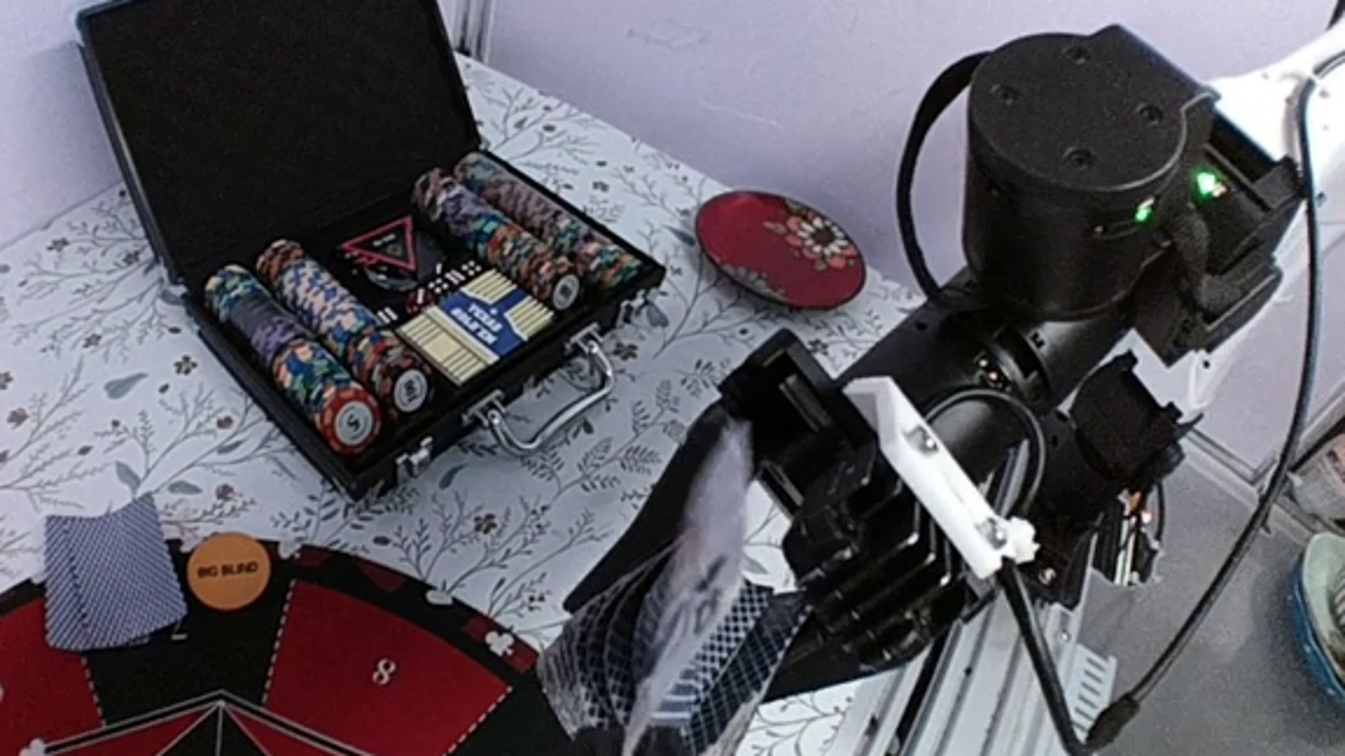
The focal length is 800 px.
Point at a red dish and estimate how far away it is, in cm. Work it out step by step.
Pixel: (769, 243)
Endpoints: (698, 213), (862, 286)
Apparent size = √((862 − 698)² + (286 − 213)²) = 180 px
Real size ≈ 15.9 cm
Distance from the camera = focal length × real size / apparent size = 800 × 15.9 / 180 = 70.7 cm
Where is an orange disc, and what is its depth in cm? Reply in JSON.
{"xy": [225, 570], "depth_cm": 39.2}
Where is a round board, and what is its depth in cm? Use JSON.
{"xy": [349, 740], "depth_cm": 35.0}
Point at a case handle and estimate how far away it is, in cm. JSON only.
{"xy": [489, 414], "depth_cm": 48.9}
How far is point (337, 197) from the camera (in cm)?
57.6
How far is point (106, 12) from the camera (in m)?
0.420
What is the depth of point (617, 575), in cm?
22.2
